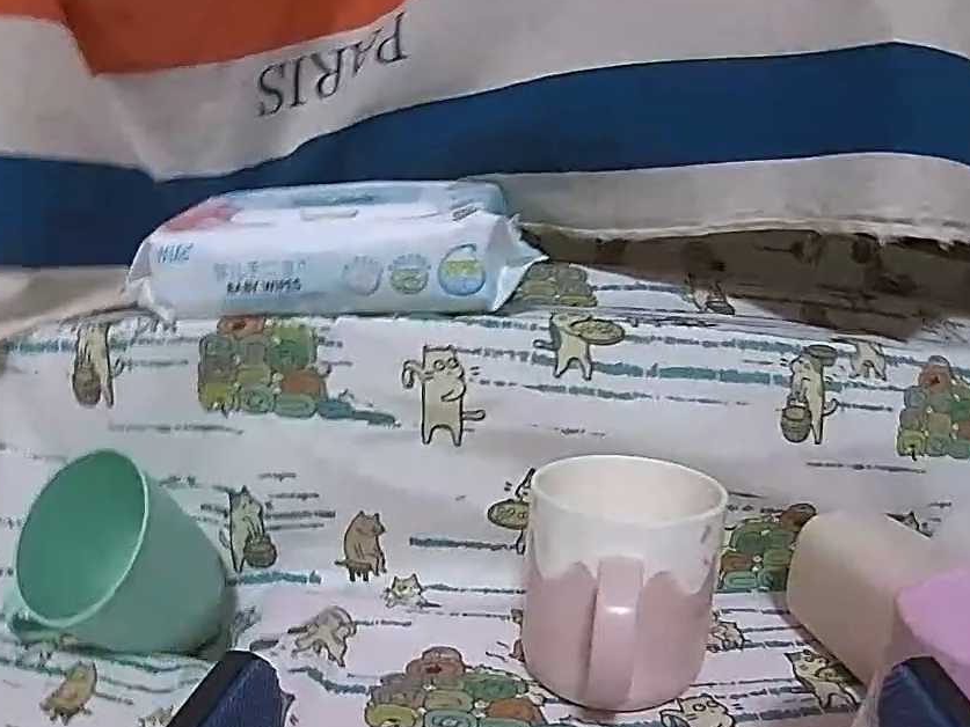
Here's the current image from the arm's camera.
Which direction should the pink-and-white mug be nudged, left or right, to bring it sideways toward the green cup in the picture?
Answer:
left
Counting objects from the left edge of the photo, would the pink-and-white mug be counted before the green cup?
Answer:
no
